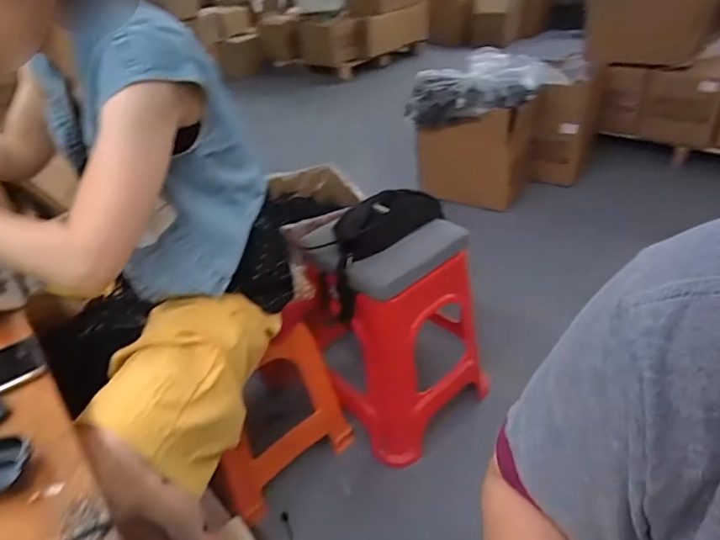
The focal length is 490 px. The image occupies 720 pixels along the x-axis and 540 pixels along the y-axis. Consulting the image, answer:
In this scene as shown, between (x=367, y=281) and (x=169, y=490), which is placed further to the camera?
(x=367, y=281)

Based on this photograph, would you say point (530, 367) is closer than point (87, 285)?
No

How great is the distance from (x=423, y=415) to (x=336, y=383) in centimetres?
22.3

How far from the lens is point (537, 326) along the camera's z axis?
1631mm

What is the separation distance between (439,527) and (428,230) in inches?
29.18

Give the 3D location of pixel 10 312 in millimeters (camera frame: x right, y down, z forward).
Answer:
(-452, 55, 633)

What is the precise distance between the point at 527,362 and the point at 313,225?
2.762ft

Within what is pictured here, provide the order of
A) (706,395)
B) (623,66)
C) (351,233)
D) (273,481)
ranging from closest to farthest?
(706,395) → (351,233) → (273,481) → (623,66)

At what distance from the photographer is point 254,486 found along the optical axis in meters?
1.10

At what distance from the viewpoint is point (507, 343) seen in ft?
5.25

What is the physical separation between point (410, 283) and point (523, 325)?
0.77 metres

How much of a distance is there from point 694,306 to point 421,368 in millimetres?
1800

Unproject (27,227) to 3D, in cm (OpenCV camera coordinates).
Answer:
(-38.9, -5.0, 57.2)

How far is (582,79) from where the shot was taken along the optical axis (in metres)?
2.23

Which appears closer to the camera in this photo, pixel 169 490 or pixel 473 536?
pixel 169 490

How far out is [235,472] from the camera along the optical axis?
1070mm

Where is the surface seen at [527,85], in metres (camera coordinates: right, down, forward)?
(0.667, -0.734, 1.947)

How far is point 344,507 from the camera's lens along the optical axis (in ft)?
3.88

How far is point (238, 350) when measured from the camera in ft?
2.42

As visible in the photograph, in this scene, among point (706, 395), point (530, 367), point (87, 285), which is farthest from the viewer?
point (530, 367)

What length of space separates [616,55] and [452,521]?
224.2cm

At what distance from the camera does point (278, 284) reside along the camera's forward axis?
0.83m

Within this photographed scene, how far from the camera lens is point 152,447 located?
1.940ft
